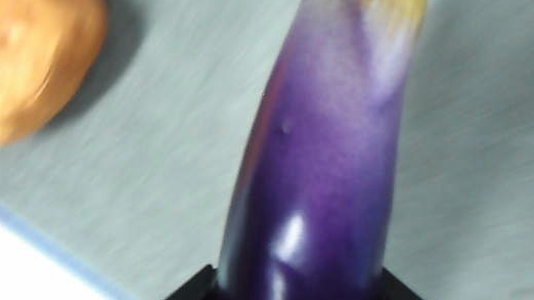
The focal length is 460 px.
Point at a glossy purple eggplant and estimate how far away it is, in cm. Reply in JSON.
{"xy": [330, 178], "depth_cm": 8.4}
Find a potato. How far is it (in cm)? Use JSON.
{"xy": [25, 44], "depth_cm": 19.7}
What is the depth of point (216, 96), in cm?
24.2
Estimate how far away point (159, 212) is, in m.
0.246
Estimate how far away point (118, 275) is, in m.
0.250
